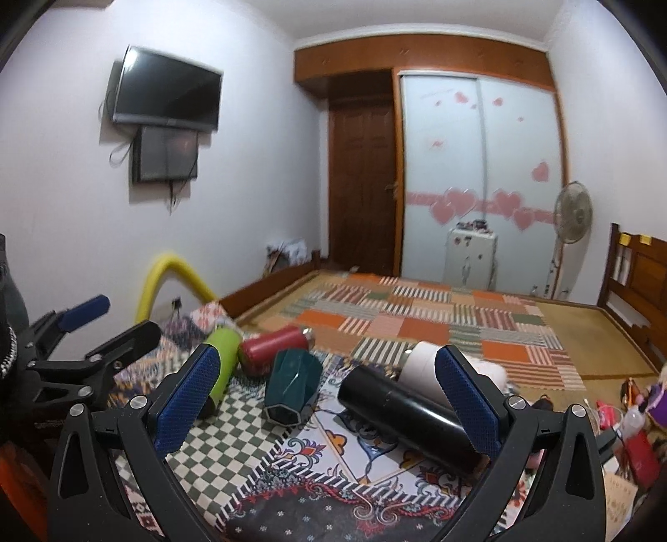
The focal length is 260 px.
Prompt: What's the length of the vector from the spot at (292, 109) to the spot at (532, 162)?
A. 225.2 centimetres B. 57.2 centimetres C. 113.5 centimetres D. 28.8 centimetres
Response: A

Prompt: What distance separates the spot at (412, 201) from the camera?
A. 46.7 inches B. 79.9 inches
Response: B

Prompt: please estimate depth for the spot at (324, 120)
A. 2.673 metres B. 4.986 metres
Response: A

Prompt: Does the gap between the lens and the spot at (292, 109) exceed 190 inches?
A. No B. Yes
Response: A

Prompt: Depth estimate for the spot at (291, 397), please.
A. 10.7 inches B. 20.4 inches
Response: A

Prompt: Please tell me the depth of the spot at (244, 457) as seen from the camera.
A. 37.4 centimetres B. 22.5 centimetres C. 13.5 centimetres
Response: B

